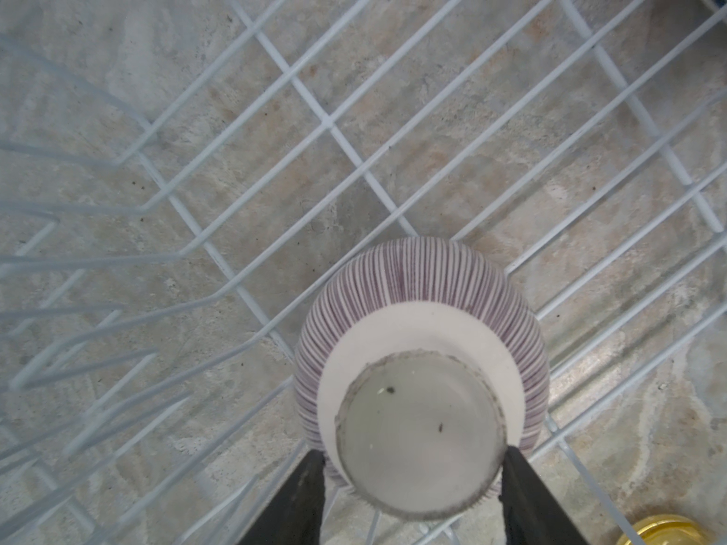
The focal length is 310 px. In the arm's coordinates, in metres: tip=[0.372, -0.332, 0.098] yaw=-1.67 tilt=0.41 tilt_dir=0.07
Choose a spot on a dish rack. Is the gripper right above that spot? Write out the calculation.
Dish rack: pixel (61, 418)
Where the gripper would land: (403, 468)
Error right in the image ≈ -0.213 m
Error up in the image ≈ -0.027 m, after correcting for the viewing angle (in raw pixels, the point is above the landing spot)
Image right, in the arm's axes = (cos(yaw), sin(yaw)) = (cos(-1.67), sin(-1.67)) = (-0.099, -0.995)
Image up, in the arm's axes = (-sin(yaw), cos(yaw)) = (0.995, -0.099)
Move = error right × image right + error up × image up = -0.213 × (-0.099, -0.995) + (-0.027) × (0.995, -0.099) = (-0.006, 0.215) m
New position = tip + move = (0.372, -0.332) + (-0.006, 0.215) = (0.366, -0.117) m
Distance to move = √((-0.006)² + 0.215²) = 0.215 m
Lined up (within 0.02 m)? 0.215 ≥ 0.02, so no
